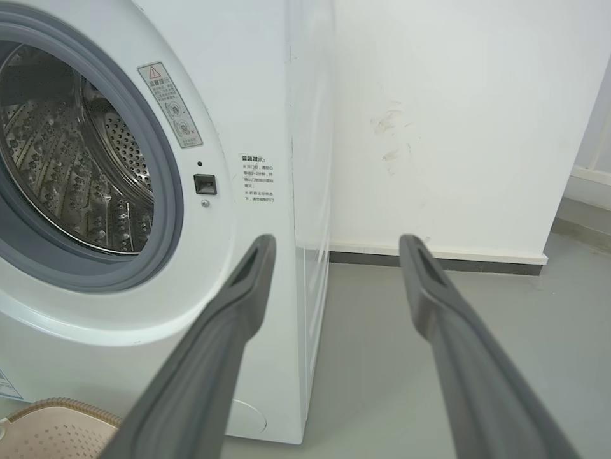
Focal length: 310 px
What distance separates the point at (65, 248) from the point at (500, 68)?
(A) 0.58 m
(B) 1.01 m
B
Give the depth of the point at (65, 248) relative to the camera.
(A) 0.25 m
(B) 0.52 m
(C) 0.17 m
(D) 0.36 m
B
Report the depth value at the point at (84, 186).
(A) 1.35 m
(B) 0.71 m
B
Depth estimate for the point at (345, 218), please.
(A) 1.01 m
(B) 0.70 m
A
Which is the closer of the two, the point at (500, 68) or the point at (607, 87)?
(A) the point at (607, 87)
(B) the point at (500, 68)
B
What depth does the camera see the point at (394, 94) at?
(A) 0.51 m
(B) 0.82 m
B
